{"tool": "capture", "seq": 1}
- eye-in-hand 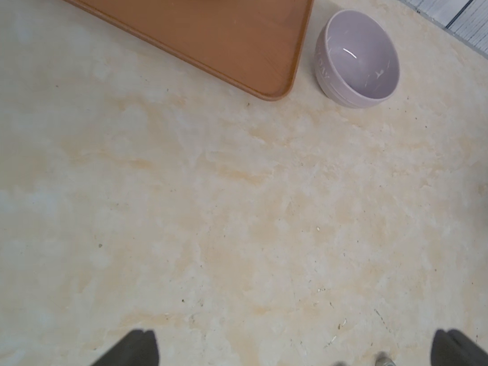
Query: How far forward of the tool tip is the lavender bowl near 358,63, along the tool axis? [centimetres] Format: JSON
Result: {"answer_cm": 35.7}
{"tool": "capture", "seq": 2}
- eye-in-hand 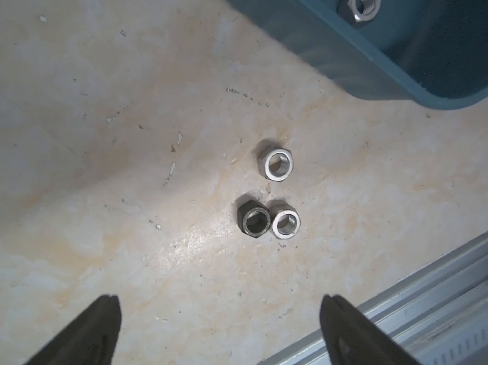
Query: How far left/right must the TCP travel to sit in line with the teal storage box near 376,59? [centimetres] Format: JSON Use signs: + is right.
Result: {"right_cm": 7.8}
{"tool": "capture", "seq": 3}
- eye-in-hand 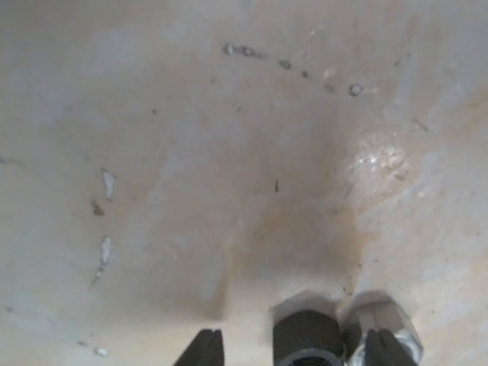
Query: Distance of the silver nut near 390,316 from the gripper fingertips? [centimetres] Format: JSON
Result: {"answer_cm": 3.5}
